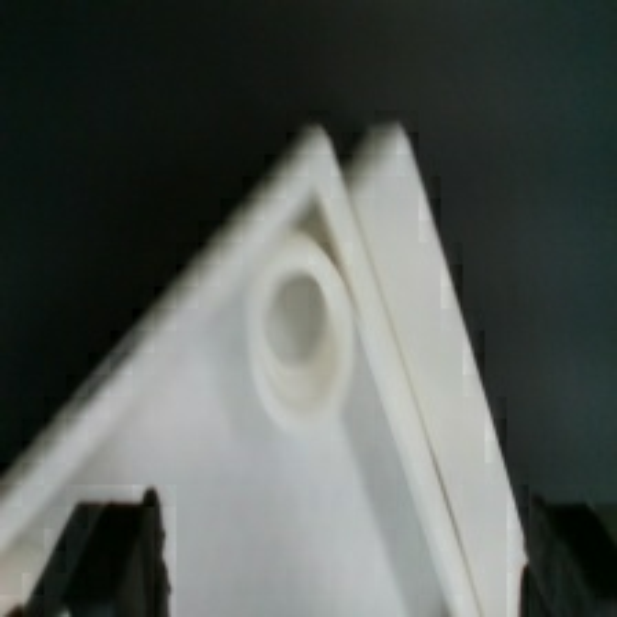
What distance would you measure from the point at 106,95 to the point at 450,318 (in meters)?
0.120

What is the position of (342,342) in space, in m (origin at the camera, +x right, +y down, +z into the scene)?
(0.009, 0.007, 0.138)

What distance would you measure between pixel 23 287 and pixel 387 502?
5.39 inches

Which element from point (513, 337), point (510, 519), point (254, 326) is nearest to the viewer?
point (254, 326)

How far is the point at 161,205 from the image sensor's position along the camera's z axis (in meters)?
0.149

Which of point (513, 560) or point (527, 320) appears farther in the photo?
point (527, 320)

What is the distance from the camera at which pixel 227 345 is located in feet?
0.511

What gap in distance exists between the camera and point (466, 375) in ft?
0.477

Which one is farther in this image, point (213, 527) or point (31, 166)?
point (213, 527)

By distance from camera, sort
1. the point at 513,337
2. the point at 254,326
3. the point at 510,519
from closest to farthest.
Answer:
the point at 254,326 < the point at 510,519 < the point at 513,337

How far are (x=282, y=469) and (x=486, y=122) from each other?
0.108m

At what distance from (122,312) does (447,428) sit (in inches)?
4.45

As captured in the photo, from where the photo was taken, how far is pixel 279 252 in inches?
5.16

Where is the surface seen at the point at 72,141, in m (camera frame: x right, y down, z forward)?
(-0.078, -0.030, 0.142)

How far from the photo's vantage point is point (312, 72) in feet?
0.505

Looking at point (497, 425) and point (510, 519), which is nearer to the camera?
point (510, 519)

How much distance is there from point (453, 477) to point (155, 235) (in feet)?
0.368

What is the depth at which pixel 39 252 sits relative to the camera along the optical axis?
144 millimetres

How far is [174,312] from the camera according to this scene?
0.410 feet

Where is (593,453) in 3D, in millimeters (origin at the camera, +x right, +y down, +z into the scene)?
(125, 37, 194)

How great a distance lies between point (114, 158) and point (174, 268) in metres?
0.028

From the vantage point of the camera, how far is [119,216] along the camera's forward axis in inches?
5.80

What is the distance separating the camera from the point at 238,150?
0.152m
